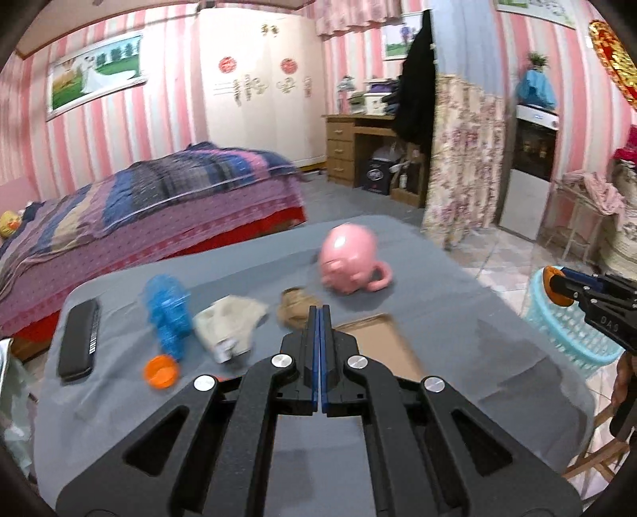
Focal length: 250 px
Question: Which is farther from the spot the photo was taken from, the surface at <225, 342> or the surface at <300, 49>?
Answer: Depth comparison of the surface at <225, 342> and the surface at <300, 49>: the farther is the surface at <300, 49>.

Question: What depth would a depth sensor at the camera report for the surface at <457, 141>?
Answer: From the look of it, the surface at <457, 141> is 0.90 m from the camera.

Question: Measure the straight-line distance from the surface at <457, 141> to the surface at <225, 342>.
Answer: The distance of the surface at <457, 141> from the surface at <225, 342> is about 1.15 m.

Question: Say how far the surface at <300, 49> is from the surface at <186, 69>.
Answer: The surface at <300, 49> and the surface at <186, 69> are 1.38 m apart.

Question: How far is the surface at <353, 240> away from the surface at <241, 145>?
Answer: The direct distance between the surface at <353, 240> and the surface at <241, 145> works out to 2.45 m.

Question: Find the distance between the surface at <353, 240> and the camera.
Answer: Looking through the camera, the surface at <353, 240> is about 0.32 m away.

